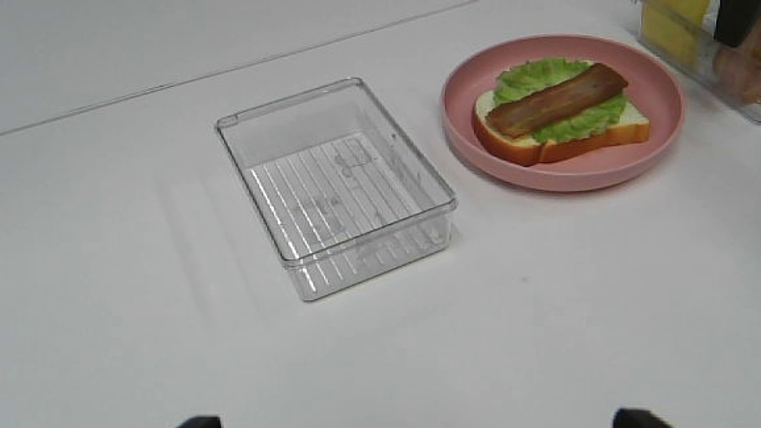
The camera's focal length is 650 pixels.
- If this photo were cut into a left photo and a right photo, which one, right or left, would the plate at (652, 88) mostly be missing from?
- Left
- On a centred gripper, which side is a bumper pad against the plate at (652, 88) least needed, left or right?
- Left
